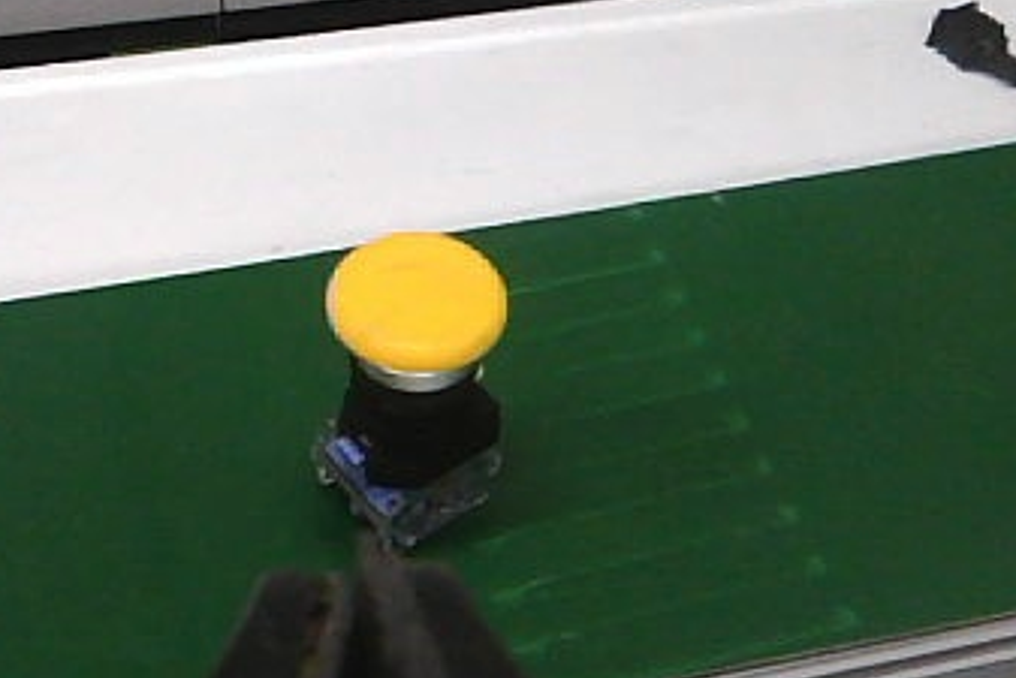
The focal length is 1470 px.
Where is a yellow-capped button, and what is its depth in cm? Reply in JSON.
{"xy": [414, 302], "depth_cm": 30.4}
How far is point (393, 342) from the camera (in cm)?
30.1
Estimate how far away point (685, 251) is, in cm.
42.0
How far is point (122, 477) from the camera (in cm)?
36.8
